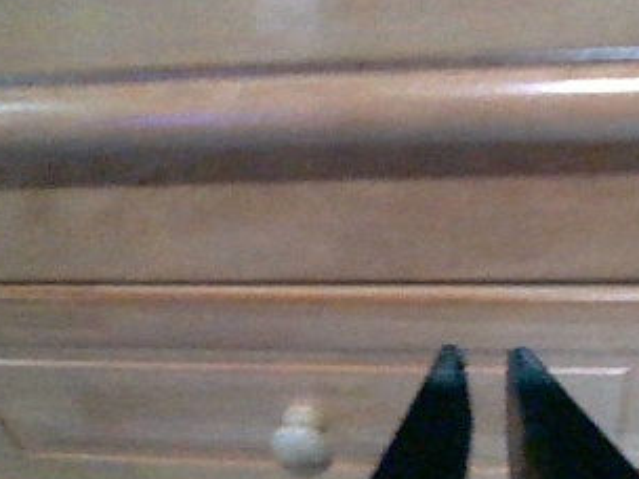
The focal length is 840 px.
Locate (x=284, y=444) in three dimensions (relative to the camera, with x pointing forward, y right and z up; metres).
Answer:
(0.376, -0.014, -0.089)

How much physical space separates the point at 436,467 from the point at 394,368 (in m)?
0.265

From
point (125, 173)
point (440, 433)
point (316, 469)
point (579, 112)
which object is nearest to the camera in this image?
point (440, 433)

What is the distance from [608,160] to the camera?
0.255m

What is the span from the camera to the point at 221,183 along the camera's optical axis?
0.293 meters

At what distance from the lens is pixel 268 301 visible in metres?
0.327

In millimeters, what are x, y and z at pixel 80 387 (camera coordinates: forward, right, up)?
(389, -105, -65)

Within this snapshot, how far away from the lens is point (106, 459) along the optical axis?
426 mm

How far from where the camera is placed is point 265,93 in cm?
25.2

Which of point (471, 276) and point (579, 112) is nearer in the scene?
point (579, 112)

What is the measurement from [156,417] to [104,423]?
29mm

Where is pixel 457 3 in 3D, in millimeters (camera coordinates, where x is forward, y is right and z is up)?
(268, 45, 78)

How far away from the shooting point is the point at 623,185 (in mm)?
260

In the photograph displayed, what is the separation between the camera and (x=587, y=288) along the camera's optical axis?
0.296 meters

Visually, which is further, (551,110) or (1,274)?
(1,274)

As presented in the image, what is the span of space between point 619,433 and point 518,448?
0.933ft

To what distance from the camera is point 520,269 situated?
0.293 meters

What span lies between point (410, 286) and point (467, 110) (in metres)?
0.093

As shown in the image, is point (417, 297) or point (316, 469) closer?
point (417, 297)

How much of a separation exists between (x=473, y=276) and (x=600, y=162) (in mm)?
66

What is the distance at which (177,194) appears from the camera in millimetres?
300

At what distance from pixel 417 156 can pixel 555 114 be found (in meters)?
0.051

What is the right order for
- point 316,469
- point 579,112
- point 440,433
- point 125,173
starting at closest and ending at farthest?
point 440,433 → point 579,112 → point 125,173 → point 316,469
